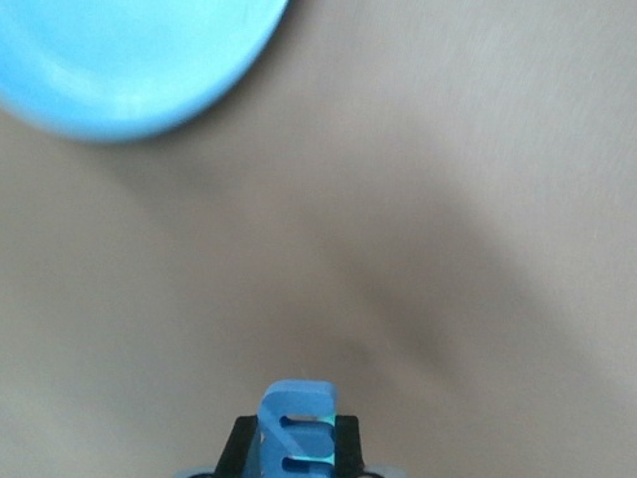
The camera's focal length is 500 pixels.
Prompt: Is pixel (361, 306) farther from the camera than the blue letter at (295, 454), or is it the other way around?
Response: pixel (361, 306)

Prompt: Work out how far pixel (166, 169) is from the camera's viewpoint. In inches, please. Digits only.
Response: 10.0

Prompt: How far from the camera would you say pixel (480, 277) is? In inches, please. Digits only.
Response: 9.1

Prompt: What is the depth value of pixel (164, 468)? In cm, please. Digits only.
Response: 29.7

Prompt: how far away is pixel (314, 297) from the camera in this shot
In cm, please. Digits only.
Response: 25.2

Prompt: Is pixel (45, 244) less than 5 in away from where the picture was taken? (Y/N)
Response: N.

